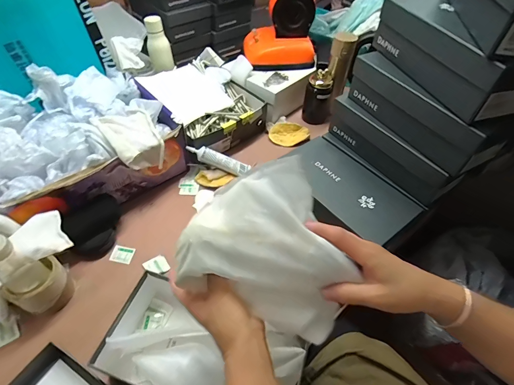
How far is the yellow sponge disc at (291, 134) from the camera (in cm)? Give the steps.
Edges: (268, 134), (310, 134)
Physical size ≈ 12.2 cm
Size in the image = 310 − 268 = 42 px
Focal length ≈ 300 px
Depth = focal length × physical size / size in the image = 300 × 12.2 / 42 = 87.1 cm
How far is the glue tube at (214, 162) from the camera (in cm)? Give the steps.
Edges: (185, 147), (248, 171)
Physical size ≈ 16.8 cm
Size in the image = √((248 − 185)² + (171 − 147)²) = 67 px
Depth = focal length × physical size / size in the image = 300 × 16.8 / 67 = 75.2 cm
